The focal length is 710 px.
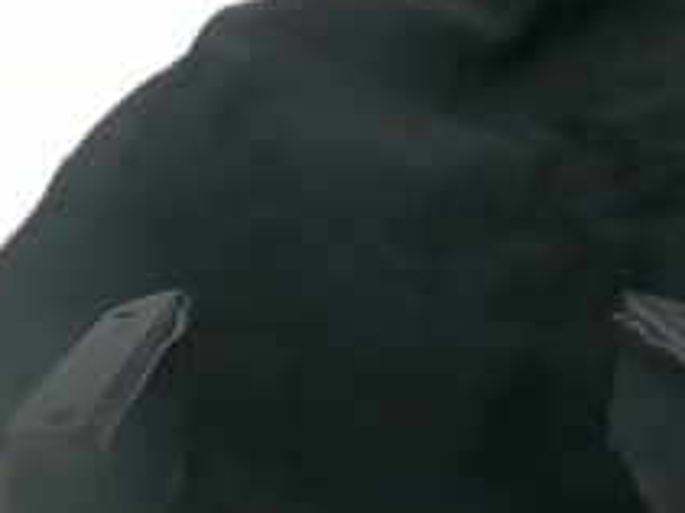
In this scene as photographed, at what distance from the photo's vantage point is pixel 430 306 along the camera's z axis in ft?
0.557

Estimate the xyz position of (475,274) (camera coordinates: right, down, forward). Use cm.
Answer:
(3.3, 0.5, 17.4)

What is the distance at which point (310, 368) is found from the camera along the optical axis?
0.537ft

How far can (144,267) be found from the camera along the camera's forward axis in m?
0.182

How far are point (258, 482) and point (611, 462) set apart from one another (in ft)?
0.230

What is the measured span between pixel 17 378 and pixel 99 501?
119 mm

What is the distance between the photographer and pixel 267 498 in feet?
0.466

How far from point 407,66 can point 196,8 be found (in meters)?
0.105

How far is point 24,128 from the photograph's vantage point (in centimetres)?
24.2

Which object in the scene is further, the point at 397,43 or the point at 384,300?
the point at 397,43

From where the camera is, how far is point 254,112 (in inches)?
8.17

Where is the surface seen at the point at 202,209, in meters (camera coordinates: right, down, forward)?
(-0.038, -0.013, 0.191)

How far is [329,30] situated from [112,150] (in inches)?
2.99

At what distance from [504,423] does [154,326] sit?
87 millimetres

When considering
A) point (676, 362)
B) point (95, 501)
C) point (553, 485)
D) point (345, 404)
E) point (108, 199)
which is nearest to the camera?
point (95, 501)

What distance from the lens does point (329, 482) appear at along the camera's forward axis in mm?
148

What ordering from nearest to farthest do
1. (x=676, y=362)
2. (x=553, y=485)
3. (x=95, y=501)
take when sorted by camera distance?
(x=95, y=501) → (x=676, y=362) → (x=553, y=485)

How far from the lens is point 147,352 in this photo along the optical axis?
0.085 m

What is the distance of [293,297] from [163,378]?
8.7 centimetres

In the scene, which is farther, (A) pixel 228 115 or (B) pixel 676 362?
(A) pixel 228 115

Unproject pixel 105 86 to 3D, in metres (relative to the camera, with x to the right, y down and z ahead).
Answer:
(-0.083, -0.060, 0.251)

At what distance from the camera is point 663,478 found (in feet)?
0.281

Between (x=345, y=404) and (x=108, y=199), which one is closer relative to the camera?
(x=345, y=404)
